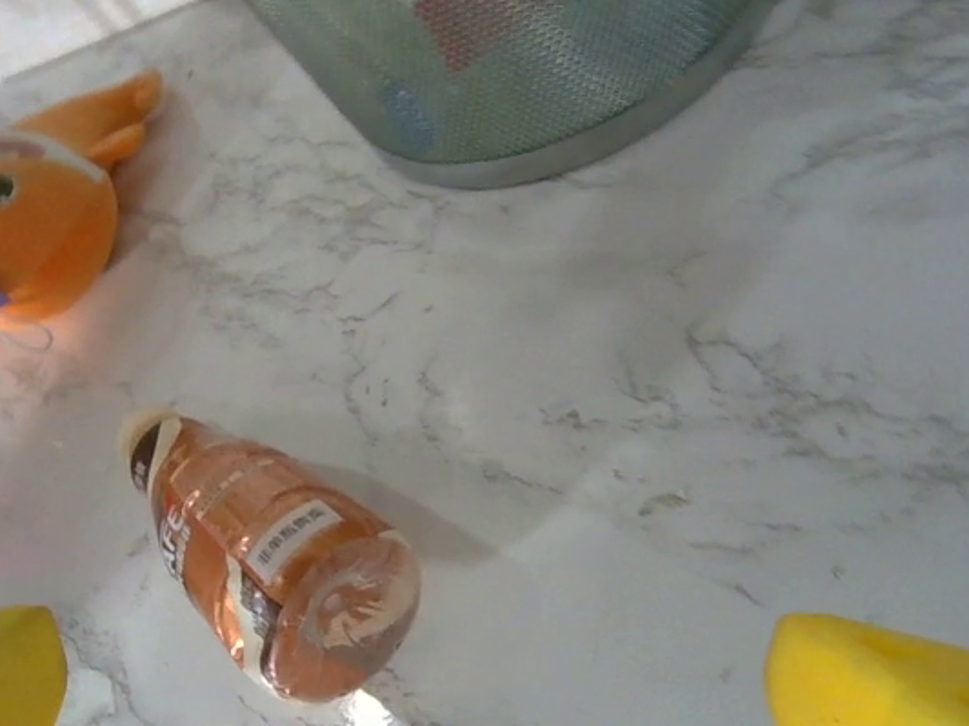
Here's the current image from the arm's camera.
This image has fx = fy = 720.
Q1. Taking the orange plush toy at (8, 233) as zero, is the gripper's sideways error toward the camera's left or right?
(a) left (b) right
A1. (b) right

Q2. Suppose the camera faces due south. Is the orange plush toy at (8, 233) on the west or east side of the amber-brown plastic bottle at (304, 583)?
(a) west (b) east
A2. (b) east

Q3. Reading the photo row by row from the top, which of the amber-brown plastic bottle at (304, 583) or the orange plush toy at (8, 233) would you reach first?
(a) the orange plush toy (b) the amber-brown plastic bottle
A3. (a) the orange plush toy

